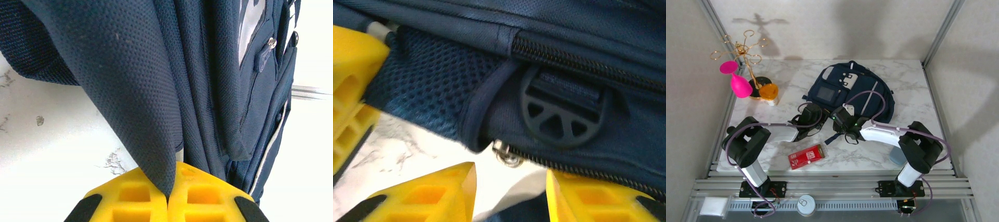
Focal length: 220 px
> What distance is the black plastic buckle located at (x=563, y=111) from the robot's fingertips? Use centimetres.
3.9 centimeters
